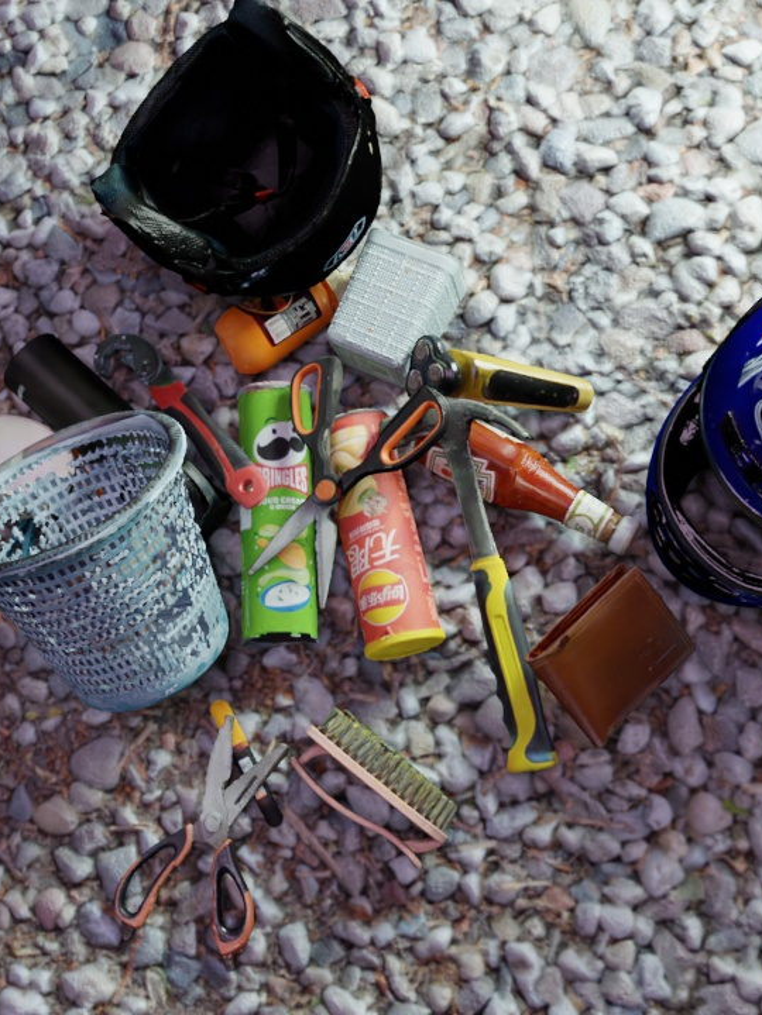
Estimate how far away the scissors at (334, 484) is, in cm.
111.6
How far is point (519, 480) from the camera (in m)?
1.106
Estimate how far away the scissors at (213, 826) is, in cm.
114.0
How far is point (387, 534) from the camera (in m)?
1.111
